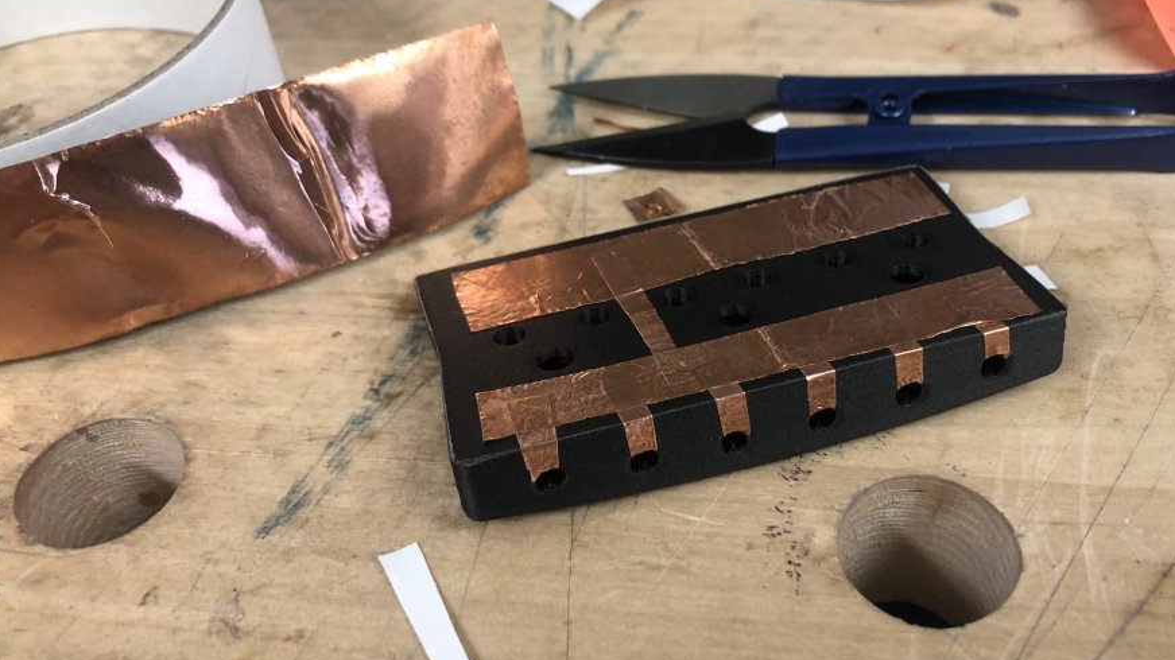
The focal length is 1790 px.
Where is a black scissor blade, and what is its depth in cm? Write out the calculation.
Location: (678, 146)
Opposite edges: (532, 151), (775, 143)
Apparent span = √((775 - 532)² + (151 - 143)²) = 243 px
Physical span ≈ 3.5 cm
Depth = focal length · physical span / apparent span = 1790 · 3.5 / 243 = 25.8 cm
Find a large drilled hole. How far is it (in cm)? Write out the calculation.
Location: (929, 551)
Opposite edges: (838, 524), (1018, 578)
Apparent span = √((1018 - 838)² + (578 - 524)²) = 188 px
Physical span ≈ 2.2 cm
Depth = focal length · physical span / apparent span = 1790 · 2.2 / 188 = 20.9 cm
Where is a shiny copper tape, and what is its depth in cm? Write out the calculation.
Location: (755, 356)
Opposite edges: (480, 416), (1022, 291)
Apparent span = √((1022 - 480)² + (416 - 291)²) = 556 px
Physical span ≈ 6.6 cm
Depth = focal length · physical span / apparent span = 1790 · 6.6 / 556 = 21.2 cm
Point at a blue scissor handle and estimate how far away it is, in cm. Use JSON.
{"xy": [1018, 140], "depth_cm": 24.9}
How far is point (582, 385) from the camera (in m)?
0.210
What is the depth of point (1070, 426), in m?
0.216
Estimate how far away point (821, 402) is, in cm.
21.0
